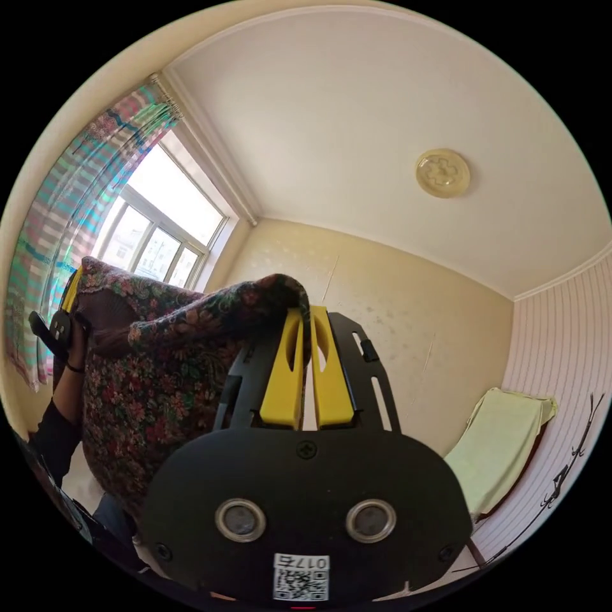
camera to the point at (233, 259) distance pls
232 cm

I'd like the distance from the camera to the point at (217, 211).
205 cm

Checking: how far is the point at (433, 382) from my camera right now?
159 cm

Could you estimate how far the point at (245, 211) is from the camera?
217 cm

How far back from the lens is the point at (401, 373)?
170 cm

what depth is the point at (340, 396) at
7 cm

